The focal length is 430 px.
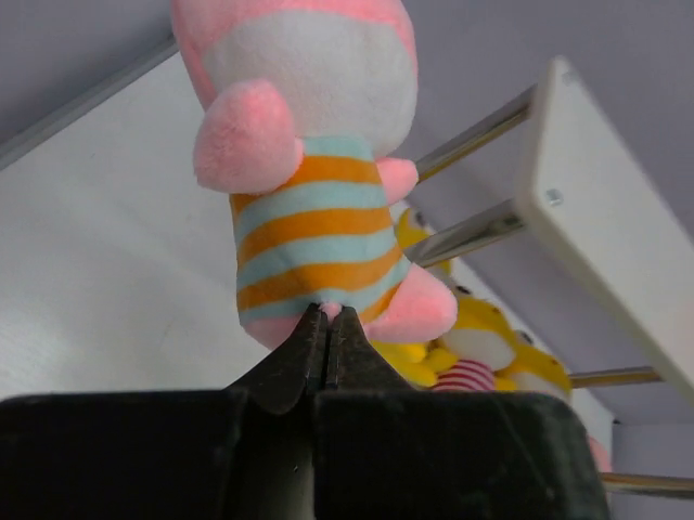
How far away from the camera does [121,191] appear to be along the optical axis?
0.452m

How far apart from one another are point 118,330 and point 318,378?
396 mm

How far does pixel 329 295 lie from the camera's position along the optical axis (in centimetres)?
14.5

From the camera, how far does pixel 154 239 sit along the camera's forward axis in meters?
0.458

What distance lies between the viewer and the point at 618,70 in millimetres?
468

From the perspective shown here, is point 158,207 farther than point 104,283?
Yes

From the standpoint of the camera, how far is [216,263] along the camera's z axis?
49.4cm

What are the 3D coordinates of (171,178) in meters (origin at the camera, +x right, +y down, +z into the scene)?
(-0.208, -0.102, 0.492)

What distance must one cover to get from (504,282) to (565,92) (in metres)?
0.486

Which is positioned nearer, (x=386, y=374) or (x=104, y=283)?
(x=386, y=374)

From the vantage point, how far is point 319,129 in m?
0.146

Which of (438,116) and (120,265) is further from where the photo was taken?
(438,116)

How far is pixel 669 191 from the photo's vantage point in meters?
0.543

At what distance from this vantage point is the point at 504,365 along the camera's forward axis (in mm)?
555

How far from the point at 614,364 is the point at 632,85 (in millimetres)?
578

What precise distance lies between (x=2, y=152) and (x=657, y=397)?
112.4 cm

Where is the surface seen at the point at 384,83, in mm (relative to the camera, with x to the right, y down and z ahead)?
(12, -66, 153)
